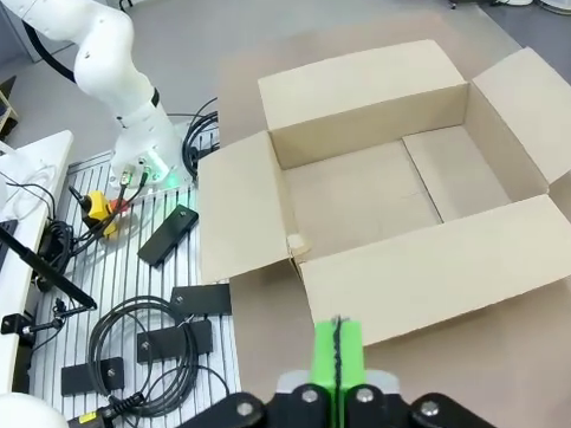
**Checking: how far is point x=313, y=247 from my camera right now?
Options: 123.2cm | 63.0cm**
63.0cm

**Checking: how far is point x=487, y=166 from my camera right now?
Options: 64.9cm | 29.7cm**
64.9cm

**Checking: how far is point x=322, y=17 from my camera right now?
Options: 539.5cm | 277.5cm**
277.5cm

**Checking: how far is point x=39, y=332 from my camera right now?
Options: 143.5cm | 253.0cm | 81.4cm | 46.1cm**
81.4cm

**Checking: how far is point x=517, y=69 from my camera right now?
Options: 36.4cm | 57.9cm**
57.9cm

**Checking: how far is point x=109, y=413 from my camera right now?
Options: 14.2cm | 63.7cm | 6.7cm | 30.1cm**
63.7cm

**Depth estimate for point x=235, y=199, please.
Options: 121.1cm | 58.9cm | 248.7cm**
58.9cm

